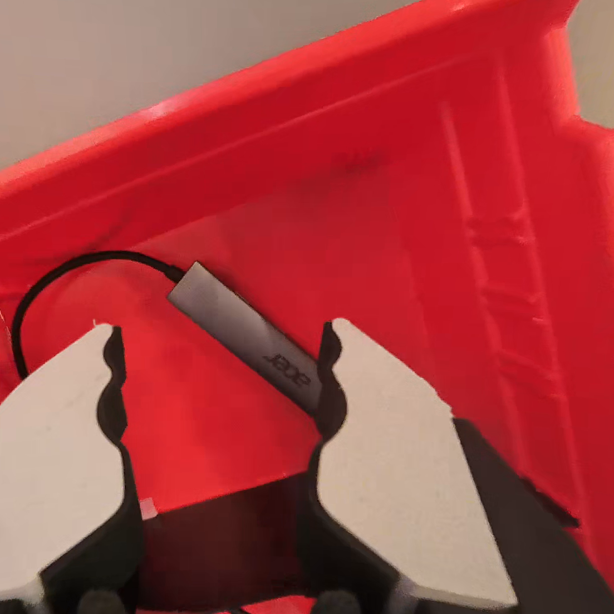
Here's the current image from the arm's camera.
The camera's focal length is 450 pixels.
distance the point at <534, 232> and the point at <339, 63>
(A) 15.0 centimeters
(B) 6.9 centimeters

(B) 6.9 centimeters

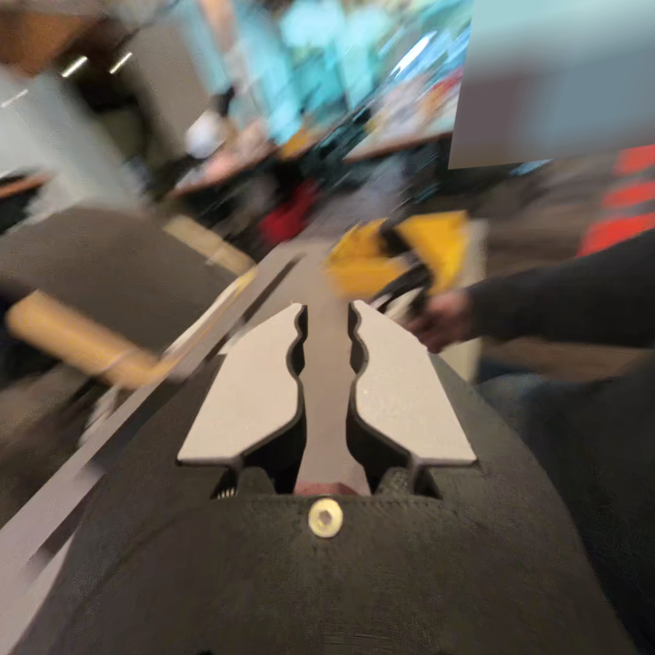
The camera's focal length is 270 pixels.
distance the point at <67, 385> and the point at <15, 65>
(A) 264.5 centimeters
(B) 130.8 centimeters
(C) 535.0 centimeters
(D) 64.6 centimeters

(C) 535.0 centimeters

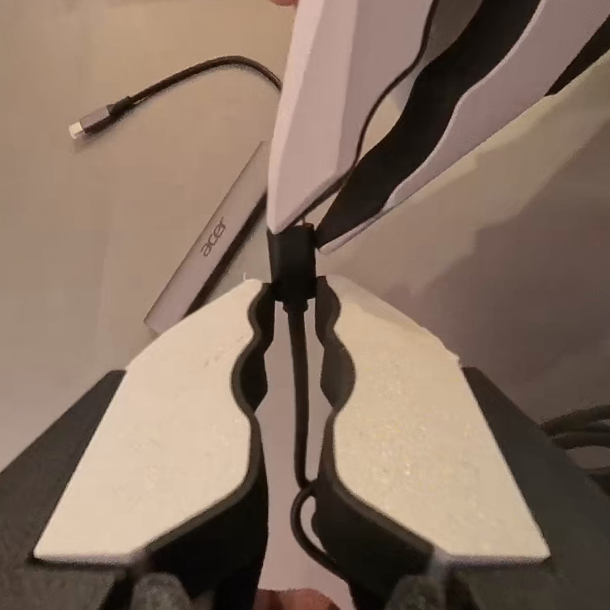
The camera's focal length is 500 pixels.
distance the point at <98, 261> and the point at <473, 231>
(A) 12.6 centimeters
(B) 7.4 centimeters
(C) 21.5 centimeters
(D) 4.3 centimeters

(C) 21.5 centimeters

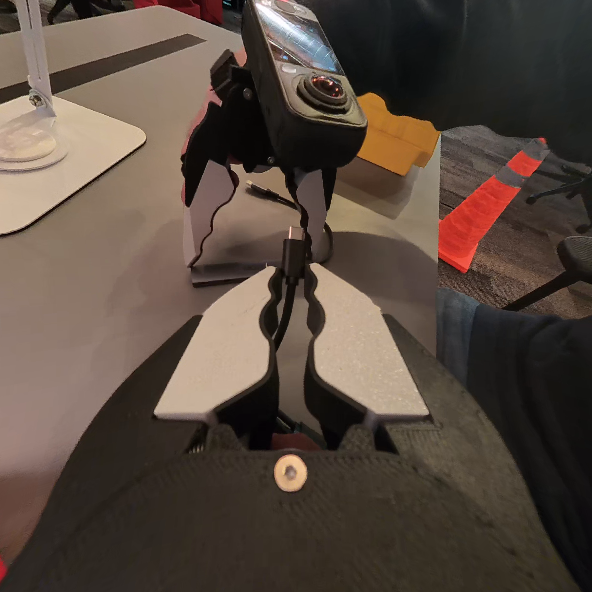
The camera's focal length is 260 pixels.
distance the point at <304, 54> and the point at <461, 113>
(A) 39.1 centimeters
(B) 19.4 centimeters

(B) 19.4 centimeters

